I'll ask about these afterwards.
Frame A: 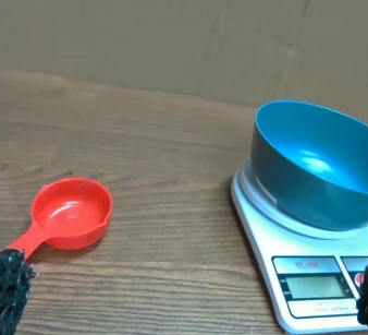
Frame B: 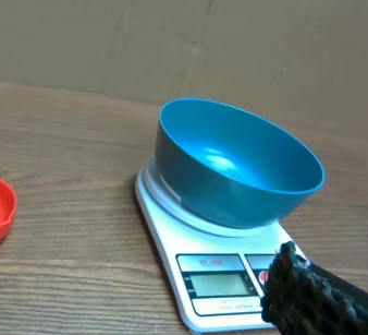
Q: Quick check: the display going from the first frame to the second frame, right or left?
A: left
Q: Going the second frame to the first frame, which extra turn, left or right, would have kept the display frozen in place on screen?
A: right
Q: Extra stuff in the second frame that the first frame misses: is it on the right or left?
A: right
